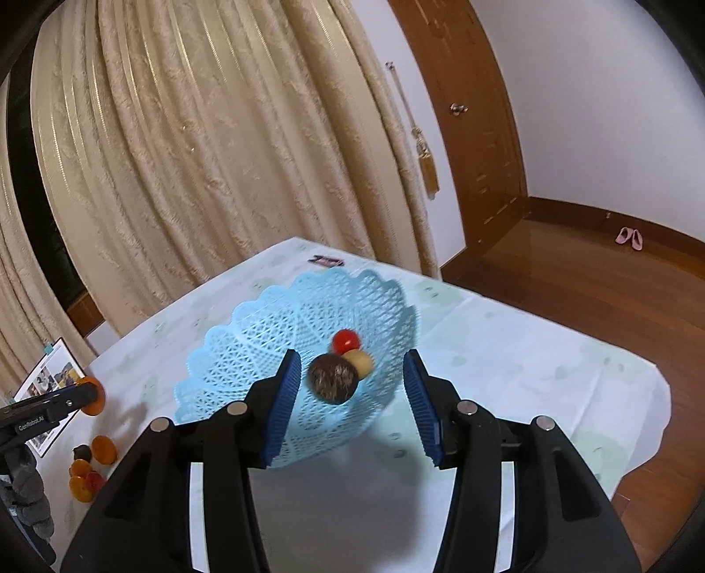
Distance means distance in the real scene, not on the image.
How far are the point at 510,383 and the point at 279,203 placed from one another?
0.85 metres

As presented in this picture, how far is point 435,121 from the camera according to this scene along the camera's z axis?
1162 mm

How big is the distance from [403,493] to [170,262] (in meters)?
0.87

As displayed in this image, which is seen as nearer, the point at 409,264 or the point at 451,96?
the point at 409,264

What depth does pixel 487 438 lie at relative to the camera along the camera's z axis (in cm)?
6.0

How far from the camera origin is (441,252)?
4.654 feet

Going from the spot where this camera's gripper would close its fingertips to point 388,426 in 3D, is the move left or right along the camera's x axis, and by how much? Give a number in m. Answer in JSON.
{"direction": "right", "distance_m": 0.026}

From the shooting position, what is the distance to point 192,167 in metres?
0.64

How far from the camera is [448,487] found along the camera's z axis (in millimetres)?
119

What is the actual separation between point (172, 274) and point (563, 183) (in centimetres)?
255.4

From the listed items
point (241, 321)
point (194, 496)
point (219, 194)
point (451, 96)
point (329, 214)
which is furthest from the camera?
point (451, 96)

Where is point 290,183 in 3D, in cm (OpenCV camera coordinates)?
(-18.8, -33.3, 79.4)

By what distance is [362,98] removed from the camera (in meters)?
0.77

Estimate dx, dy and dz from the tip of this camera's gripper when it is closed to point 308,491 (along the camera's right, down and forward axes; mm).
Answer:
(-29, 100, 14)

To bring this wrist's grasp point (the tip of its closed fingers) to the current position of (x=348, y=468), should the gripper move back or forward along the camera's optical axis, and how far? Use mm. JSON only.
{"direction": "forward", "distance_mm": 22}

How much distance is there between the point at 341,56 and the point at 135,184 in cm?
79.9

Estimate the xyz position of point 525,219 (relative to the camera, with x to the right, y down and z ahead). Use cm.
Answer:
(153.9, -60.8, 194.7)

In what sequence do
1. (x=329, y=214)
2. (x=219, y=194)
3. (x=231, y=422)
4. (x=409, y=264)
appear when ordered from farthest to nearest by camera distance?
(x=409, y=264)
(x=329, y=214)
(x=219, y=194)
(x=231, y=422)

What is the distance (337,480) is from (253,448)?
11.8 cm

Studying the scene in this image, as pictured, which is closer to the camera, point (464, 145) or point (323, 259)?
point (323, 259)

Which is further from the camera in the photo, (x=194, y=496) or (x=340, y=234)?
(x=340, y=234)

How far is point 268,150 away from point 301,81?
0.26 metres

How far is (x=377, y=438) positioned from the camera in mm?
165

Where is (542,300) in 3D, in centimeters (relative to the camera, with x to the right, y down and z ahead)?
(102.9, 6.4, 118.2)

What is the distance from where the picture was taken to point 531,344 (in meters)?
0.18

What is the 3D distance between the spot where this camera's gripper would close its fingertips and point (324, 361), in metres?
0.04

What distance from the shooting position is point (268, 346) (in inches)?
10.98
